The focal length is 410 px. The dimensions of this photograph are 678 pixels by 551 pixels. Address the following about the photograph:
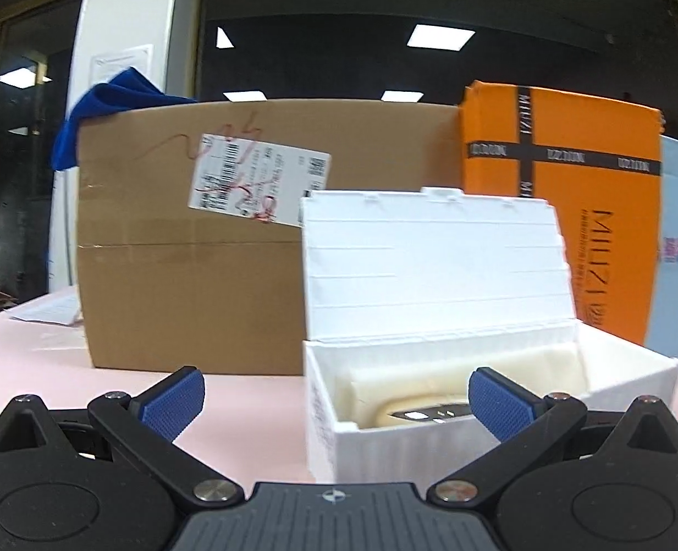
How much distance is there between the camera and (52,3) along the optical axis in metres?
1.667

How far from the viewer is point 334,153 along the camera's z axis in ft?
1.261

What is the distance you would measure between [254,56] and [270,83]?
0.311m

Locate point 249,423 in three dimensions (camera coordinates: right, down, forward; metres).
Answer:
(-0.075, 0.126, 0.329)

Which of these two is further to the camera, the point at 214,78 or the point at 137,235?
the point at 214,78

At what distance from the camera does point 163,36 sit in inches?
56.56

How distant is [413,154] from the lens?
1.270 feet

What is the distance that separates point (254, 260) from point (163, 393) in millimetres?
292

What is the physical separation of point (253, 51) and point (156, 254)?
3695 mm

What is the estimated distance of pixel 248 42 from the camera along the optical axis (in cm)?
336.0

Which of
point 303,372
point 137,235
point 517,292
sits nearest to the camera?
point 517,292

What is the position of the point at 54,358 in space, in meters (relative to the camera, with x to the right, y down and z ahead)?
(-0.361, 0.107, 0.425)

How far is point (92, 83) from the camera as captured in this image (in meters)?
1.442

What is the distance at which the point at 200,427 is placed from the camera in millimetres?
317

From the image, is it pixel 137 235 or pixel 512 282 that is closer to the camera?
pixel 512 282

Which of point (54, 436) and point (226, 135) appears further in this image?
point (226, 135)

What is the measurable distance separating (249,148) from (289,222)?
0.083 metres

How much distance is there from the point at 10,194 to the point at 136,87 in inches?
106.38

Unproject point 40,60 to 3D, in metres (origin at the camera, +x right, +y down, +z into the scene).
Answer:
(-2.333, -1.686, 2.263)

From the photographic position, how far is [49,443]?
0.064m

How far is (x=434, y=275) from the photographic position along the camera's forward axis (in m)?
0.275

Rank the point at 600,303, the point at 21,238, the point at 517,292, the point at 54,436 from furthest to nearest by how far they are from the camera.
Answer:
the point at 21,238, the point at 600,303, the point at 517,292, the point at 54,436

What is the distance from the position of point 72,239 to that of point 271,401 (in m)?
1.789
